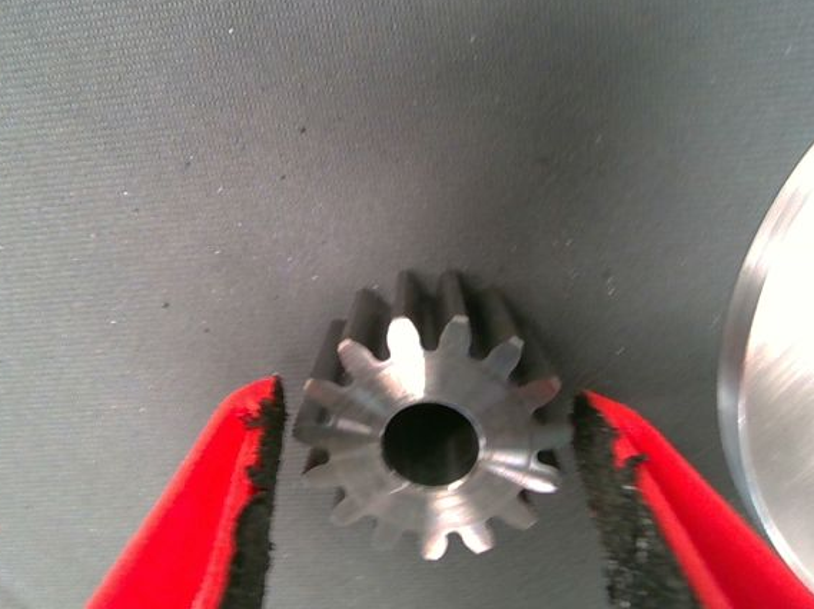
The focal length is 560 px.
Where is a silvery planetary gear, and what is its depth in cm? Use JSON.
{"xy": [432, 439], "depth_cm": 8.6}
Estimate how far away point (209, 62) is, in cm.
9.4
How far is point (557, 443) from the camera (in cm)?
8.4
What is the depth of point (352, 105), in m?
0.095
